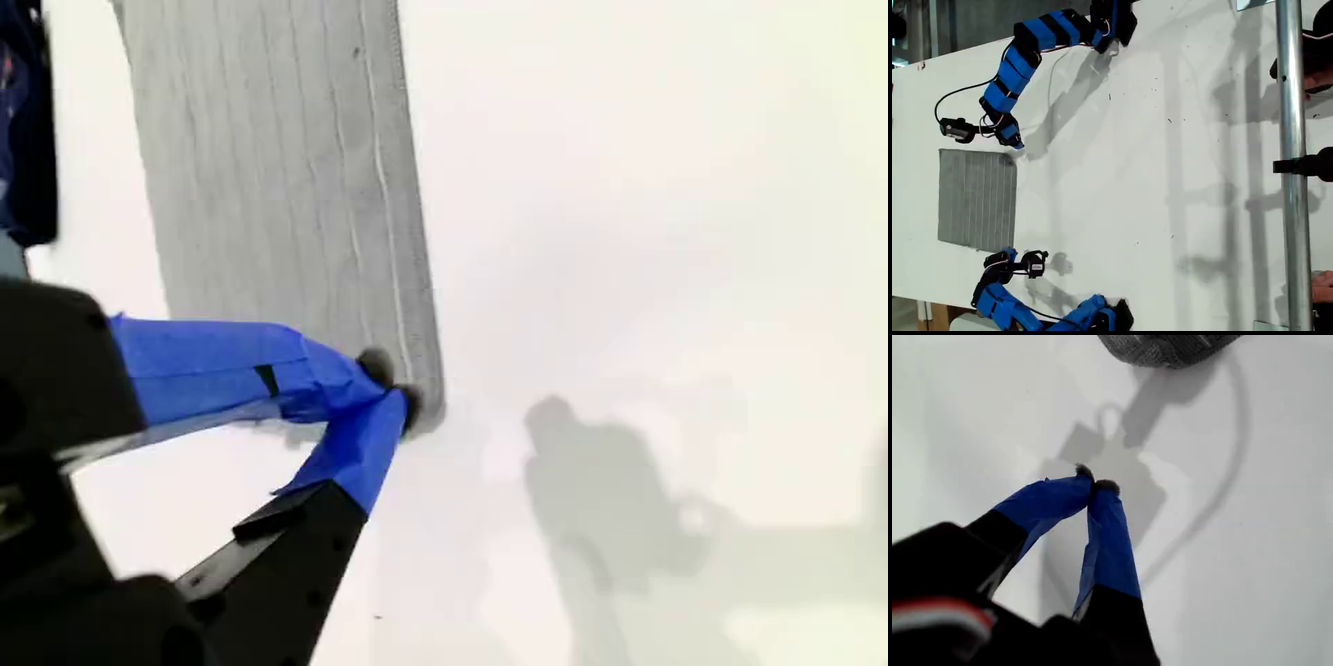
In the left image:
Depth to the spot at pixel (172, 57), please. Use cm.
34.5 centimetres
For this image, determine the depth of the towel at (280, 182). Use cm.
27.6 centimetres
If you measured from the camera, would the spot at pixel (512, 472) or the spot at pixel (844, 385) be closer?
The spot at pixel (844, 385)
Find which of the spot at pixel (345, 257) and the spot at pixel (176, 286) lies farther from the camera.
The spot at pixel (176, 286)
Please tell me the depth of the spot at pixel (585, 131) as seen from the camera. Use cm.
17.0 centimetres
